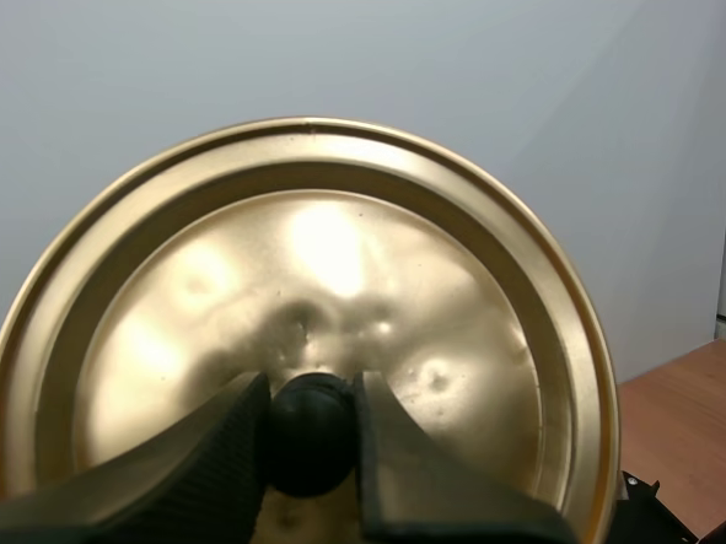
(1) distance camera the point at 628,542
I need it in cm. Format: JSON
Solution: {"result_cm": 35.2}
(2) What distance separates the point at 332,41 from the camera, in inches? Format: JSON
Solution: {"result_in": 16.1}
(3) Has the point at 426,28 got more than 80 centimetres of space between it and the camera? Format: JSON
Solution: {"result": false}
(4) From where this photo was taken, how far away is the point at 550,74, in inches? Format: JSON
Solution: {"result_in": 19.6}
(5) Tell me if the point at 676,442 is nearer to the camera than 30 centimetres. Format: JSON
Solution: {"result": false}
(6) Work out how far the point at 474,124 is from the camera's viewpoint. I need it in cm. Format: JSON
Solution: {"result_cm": 48.5}
